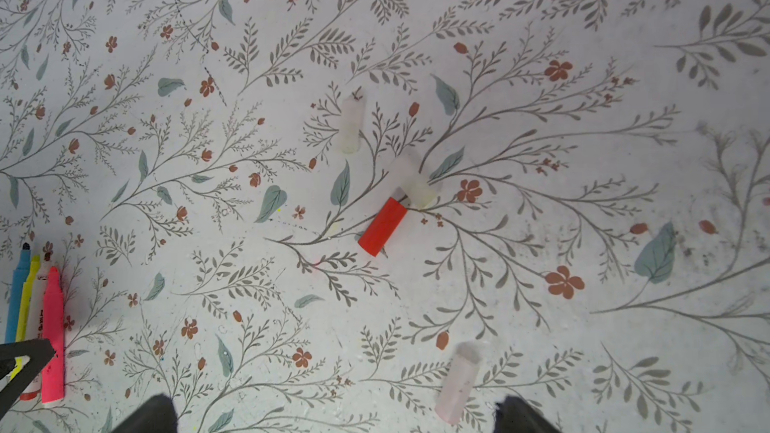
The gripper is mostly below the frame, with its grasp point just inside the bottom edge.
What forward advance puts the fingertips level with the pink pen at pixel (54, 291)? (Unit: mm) 207 mm
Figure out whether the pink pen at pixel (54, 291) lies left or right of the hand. left
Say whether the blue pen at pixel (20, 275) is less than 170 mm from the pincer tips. no
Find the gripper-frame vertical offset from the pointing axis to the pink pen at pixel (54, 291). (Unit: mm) down: 116 mm
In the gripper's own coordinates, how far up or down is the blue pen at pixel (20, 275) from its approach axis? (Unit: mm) down: 111 mm
